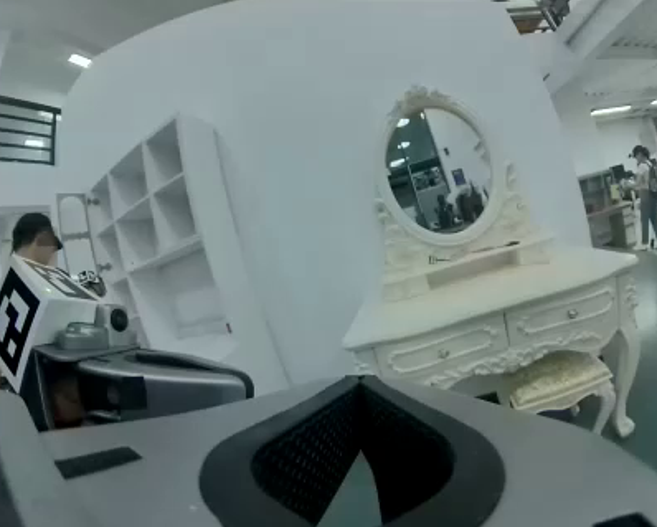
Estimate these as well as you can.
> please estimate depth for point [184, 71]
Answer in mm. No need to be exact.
1252
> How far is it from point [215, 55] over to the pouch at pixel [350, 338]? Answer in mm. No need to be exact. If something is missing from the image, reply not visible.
not visible
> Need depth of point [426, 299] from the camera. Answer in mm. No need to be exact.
853
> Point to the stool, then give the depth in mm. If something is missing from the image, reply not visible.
[562, 379], 551 mm
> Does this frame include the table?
yes
